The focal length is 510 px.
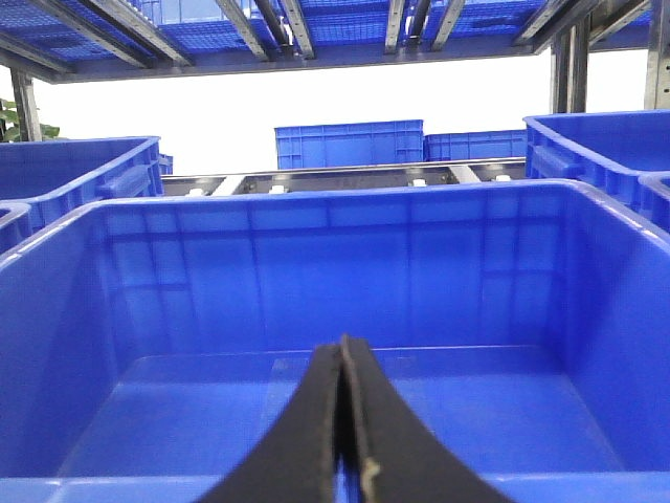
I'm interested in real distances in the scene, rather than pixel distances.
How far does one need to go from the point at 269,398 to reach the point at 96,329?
15.9 cm

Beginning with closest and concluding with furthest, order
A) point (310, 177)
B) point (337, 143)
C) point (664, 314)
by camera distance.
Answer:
point (664, 314)
point (310, 177)
point (337, 143)

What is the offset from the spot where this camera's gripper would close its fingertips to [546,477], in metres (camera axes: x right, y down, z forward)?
(0.064, 0.042, 0.045)

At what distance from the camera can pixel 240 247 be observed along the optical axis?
0.461 metres

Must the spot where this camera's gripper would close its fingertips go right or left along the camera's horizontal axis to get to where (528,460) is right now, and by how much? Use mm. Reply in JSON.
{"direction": "right", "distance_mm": 137}

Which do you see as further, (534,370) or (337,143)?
(337,143)

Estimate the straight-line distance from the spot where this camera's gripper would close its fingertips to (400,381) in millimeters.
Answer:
355

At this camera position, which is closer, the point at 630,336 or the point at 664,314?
the point at 664,314

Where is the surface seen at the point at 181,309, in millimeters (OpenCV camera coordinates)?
(-142, 66, 488)

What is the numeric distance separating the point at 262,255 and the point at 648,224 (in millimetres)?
297

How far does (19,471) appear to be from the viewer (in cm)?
33.5

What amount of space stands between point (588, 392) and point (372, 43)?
183.7 centimetres

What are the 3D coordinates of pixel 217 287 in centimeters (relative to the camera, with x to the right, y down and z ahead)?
(-10.6, 4.4, 47.8)

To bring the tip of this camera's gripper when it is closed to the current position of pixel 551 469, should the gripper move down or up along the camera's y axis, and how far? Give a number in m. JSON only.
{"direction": "down", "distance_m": 0.128}

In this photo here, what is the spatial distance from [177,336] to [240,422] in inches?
4.78

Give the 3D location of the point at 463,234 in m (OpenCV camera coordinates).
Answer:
(0.115, -0.005, 0.451)

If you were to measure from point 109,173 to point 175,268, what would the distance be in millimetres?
199

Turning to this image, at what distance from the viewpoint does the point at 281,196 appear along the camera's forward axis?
44.8cm

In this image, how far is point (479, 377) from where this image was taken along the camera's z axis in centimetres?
45.4

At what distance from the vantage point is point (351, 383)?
93mm

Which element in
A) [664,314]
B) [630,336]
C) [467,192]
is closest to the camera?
[664,314]

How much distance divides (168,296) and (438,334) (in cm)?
25.6

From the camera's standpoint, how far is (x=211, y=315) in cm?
48.9

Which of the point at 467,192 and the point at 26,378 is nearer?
the point at 26,378

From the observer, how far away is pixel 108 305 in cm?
46.3

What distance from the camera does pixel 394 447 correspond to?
0.239 feet

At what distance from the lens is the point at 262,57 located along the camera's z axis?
196.7cm
